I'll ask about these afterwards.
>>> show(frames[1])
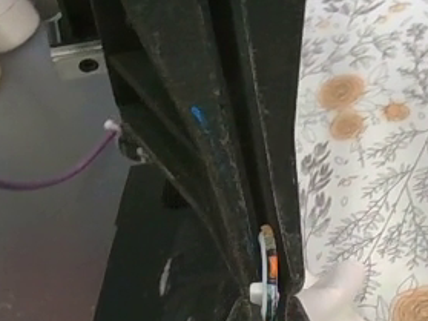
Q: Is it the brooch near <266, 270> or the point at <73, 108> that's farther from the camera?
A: It's the point at <73, 108>.
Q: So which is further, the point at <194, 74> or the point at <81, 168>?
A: the point at <81, 168>
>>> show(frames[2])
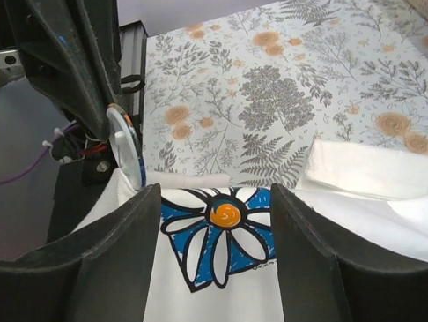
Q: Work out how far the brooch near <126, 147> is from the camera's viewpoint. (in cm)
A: 16.0 centimetres.
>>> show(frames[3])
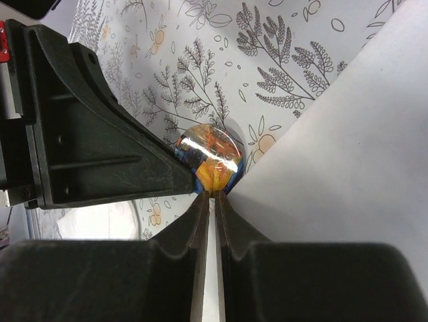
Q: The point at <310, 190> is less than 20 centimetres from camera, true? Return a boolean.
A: True
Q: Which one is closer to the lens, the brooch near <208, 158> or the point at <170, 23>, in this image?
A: That's the brooch near <208, 158>.
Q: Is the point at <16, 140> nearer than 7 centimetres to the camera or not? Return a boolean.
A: False
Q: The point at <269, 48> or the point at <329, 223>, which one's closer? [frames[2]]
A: The point at <329, 223>, by the look of it.
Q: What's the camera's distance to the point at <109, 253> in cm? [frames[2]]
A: The depth is 8.3 centimetres.
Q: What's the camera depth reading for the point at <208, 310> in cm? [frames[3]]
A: I'd estimate 15.5 centimetres.
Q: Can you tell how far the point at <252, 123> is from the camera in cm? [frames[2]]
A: 48.6 centimetres.
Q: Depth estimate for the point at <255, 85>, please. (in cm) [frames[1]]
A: The point at <255, 85> sits about 14.5 centimetres away.
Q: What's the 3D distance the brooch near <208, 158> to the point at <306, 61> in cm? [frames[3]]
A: Estimated: 7.0 centimetres.
